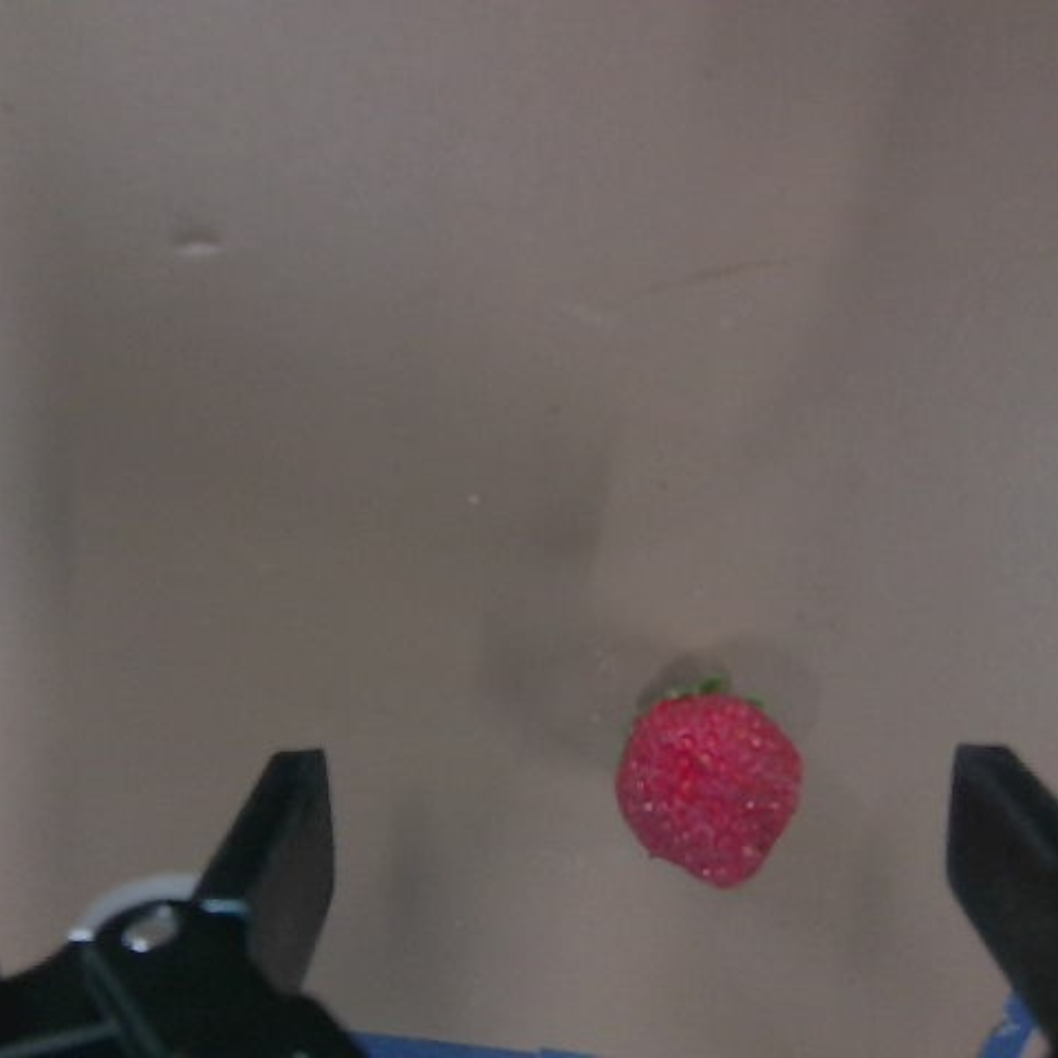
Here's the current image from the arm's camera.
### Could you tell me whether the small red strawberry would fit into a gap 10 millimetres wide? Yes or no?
no

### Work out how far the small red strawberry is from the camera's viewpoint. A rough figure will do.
168 millimetres

